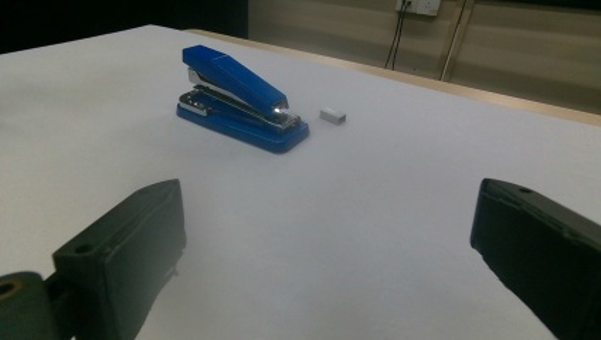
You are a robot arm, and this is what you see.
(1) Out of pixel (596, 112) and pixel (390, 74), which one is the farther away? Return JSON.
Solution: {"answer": "pixel (596, 112)"}
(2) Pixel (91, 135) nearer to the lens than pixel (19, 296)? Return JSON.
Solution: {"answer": false}
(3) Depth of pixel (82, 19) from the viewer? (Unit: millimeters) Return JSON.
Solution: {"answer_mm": 800}
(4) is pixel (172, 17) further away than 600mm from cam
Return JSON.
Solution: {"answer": true}
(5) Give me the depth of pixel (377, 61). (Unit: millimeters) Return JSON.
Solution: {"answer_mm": 1471}
